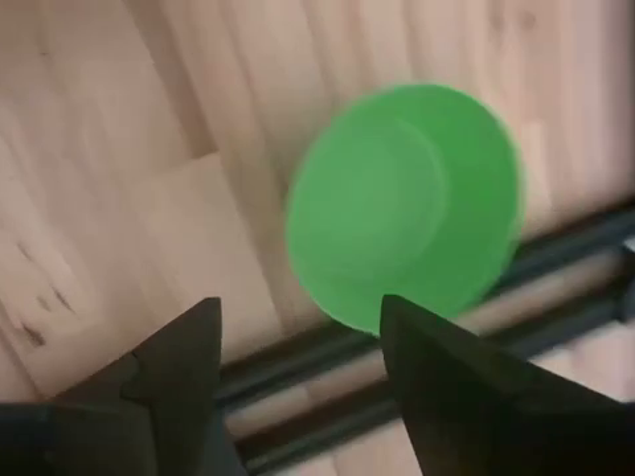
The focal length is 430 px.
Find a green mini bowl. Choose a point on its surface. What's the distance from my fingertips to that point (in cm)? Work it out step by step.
Where the fingertips would meet: pixel (304, 313), depth ≈ 10.9 cm
Green mini bowl: pixel (404, 224), depth ≈ 24.9 cm
Forward = object depth - fingertip depth = 24.9 - 10.9 = 14.0 cm
Right of the fingertips ≈ 7.2 cm
Down from the fingertips ≈ -2.8 cm
Distance = √(forward² + right² + down²) = √(14.0² + 7.2² + (-2.8)²) = 16.0 cm
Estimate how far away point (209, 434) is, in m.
0.236
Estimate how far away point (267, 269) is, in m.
0.242
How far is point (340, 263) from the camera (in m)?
0.247
